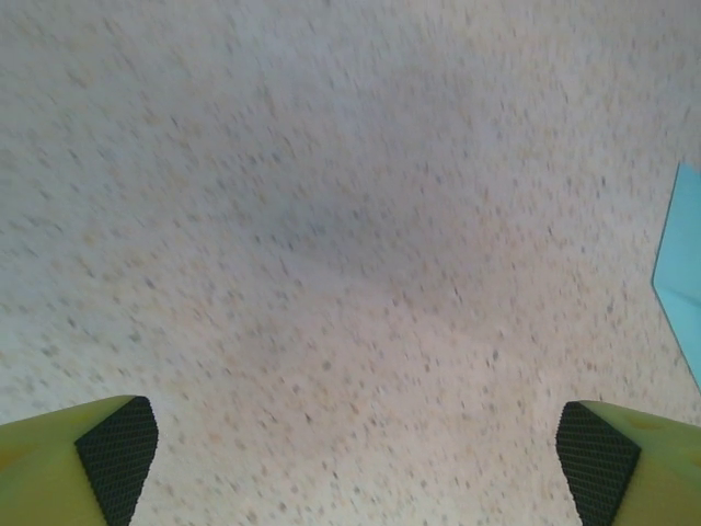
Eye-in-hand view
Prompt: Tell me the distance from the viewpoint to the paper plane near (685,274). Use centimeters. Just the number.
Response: 27.8

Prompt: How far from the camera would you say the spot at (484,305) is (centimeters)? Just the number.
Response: 24.2

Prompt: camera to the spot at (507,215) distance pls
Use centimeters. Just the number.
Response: 25.7

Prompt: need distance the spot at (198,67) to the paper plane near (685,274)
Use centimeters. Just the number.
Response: 32.8

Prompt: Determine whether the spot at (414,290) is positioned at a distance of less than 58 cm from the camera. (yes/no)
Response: Yes

